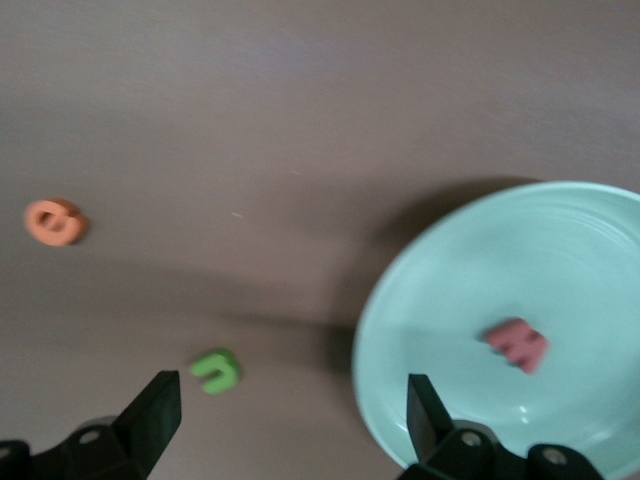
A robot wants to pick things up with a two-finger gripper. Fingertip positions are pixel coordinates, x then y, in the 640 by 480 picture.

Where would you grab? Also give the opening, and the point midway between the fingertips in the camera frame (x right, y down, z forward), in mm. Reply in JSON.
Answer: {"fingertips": [[187, 383], [249, 354]], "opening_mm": 46, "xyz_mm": [-65, 79, 240]}

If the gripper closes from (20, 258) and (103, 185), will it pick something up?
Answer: Yes

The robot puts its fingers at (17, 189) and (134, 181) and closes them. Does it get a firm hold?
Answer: No

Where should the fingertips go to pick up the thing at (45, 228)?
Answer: [[37, 179], [79, 259]]

